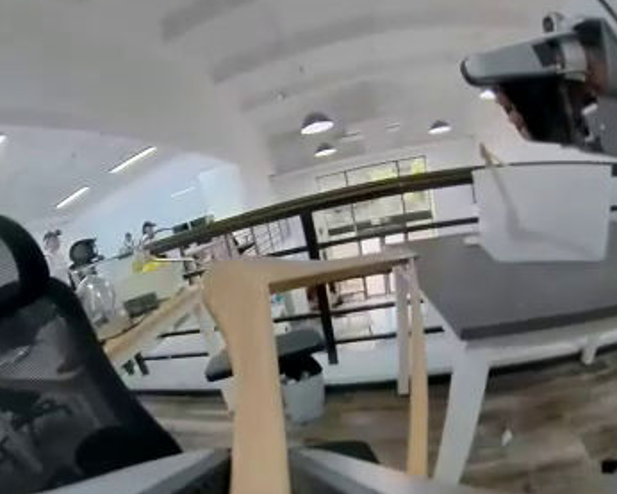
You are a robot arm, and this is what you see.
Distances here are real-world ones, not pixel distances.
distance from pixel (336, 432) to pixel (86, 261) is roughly 2016 millimeters
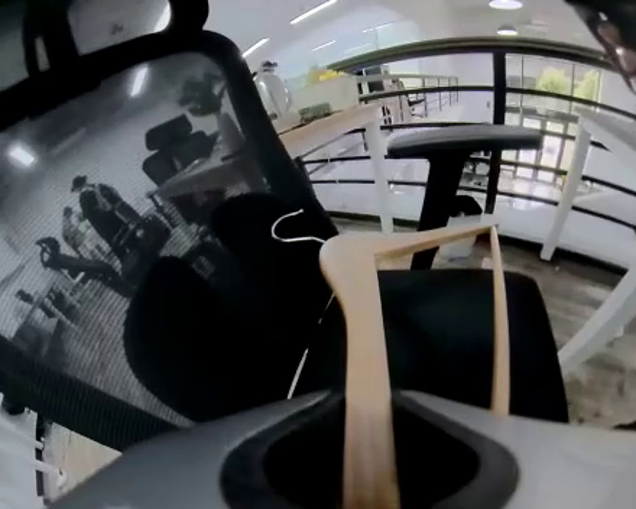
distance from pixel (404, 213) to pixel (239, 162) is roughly 1202 millimeters
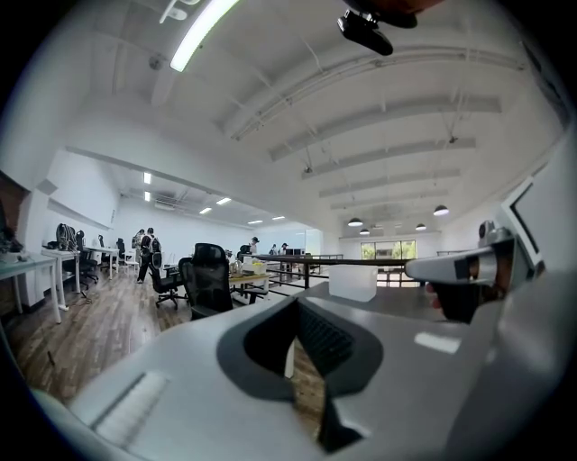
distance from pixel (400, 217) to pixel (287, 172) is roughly 6057 millimeters
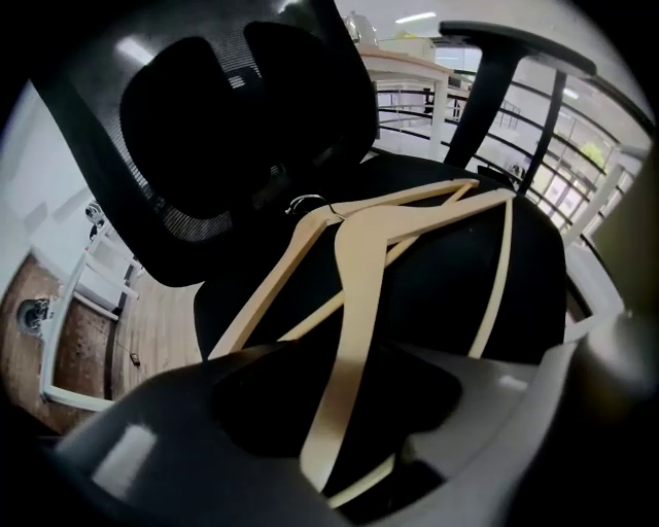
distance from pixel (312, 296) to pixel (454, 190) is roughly 242 millimeters
